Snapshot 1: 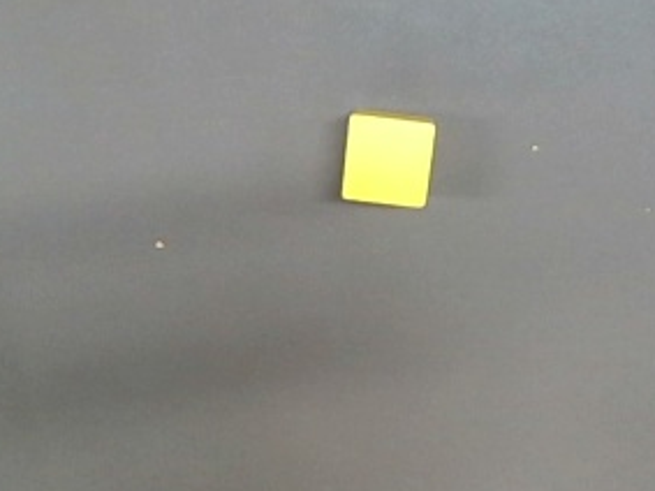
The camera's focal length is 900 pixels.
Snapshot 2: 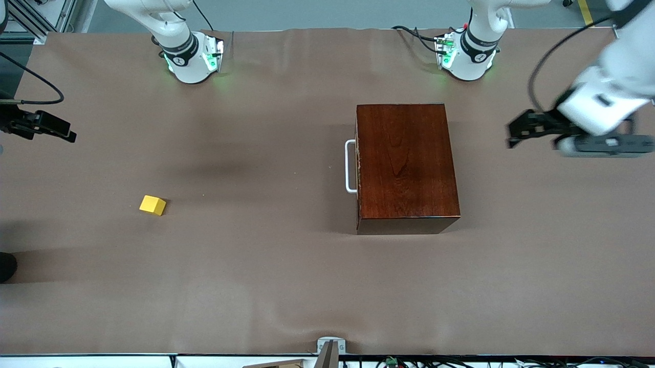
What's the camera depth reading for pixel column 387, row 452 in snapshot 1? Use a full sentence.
By my estimate, pixel column 387, row 452 in snapshot 1 is 0.607 m from the camera.
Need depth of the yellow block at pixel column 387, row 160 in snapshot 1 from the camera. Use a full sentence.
The z-distance from the camera to the yellow block at pixel column 387, row 160 in snapshot 1 is 0.514 m.
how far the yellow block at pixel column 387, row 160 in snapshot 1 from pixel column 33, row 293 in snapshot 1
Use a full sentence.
The distance of the yellow block at pixel column 387, row 160 in snapshot 1 from pixel column 33, row 293 in snapshot 1 is about 0.256 m.
